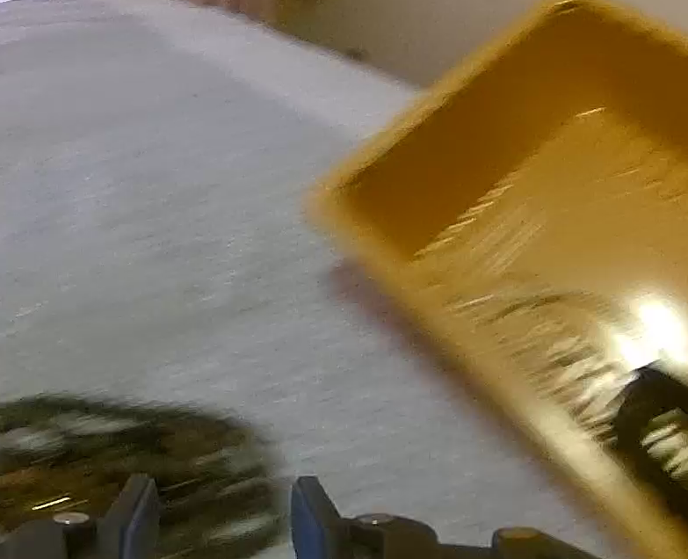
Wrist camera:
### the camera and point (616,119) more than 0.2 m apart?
yes

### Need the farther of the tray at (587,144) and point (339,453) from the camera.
tray at (587,144)

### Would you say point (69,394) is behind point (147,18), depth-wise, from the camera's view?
no

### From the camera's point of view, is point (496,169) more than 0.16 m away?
yes

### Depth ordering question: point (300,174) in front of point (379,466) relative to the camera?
no

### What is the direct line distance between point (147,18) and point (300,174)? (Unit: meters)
0.633

